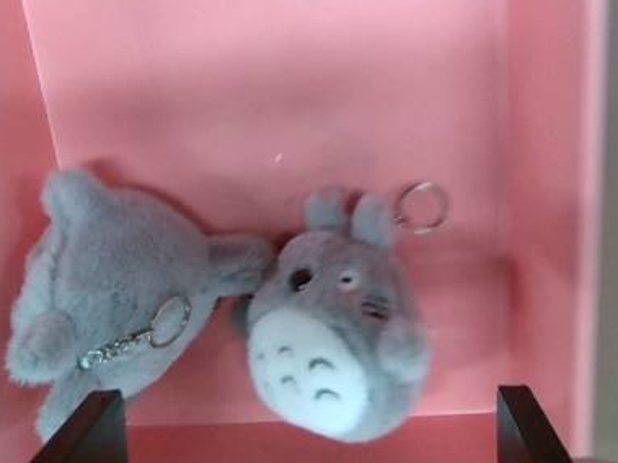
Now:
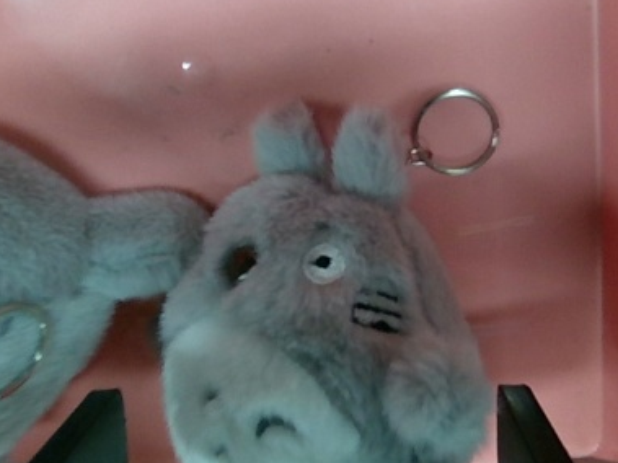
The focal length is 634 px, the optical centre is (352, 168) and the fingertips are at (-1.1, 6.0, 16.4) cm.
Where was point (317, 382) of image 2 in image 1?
[344, 341]
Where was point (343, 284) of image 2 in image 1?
[358, 292]
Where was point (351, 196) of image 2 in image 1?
[363, 244]
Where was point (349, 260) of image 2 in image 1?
[361, 279]
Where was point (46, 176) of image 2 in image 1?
[187, 223]
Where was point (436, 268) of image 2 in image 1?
[408, 285]
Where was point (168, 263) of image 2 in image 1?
[255, 276]
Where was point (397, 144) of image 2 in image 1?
[389, 216]
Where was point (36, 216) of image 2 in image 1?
[187, 246]
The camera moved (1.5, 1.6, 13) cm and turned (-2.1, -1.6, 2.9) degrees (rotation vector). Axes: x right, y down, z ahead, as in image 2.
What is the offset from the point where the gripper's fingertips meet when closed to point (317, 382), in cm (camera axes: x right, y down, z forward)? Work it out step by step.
Same point in image 1: (344, 341)
Lens distortion: small
With the camera's turn undone = (344, 341) rotated by (2.1, 1.6, -2.9) degrees = (370, 316)
Disparity in y = 316 - 382 = -66 px
Pixels from centre = 316 - 168 = 148 px
Depth = (focal length · move down - pixels from centre · move ahead) / disparity = (634 · 1.6 - 148 · 13) / (-66) = (1014.4 - 1924) / (-66) = -909.6 / (-66) = 13.8 cm
Right of the camera = (x - centre x) · depth / focal length = (317 - 352) · 13.8 / 634 = -0.8 cm
Down from the camera = (y - centre y) · depth / focal length = (382 - 168) · 13.8 / 634 = 4.7 cm
From the fingertips = (right, down, depth) - fingertips = (-0.8, 4.7, 13.8) - (-1.1, 6.0, 16.4) = (0.3, -1.3, -2.6) cm
Between the fingers? maybe
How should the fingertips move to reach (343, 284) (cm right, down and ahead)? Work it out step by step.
Same point in image 1: (358, 292)
Lens distortion: small
With the camera's turn undone = (358, 292) rotated by (2.1, 1.6, -2.9) degrees = (381, 267)
Disparity in x = 381 - 343 = 38 px
Pixels from centre = 381 - 352 = 29 px
Depth = (focal length · move right - pixels from centre · move ahead) / disparity = (634 · 1.5 - 29 · 13) / 38 = (951 - 377) / 38 = 574 / 38 = 15.1 cm
Right of the camera = (x - centre x) · depth / focal length = (343 - 352) · 15.1 / 634 = -0.2 cm
Down from the camera = (y - centre y) · depth / focal length = (284 - 168) · 15.1 / 634 = 2.8 cm
From the fingertips = (right, down, depth) - fingertips = (-0.2, 2.8, 15.1) - (-1.1, 6.0, 16.4) = (0.9, -3.2, -1.3) cm
Between the fingers? no
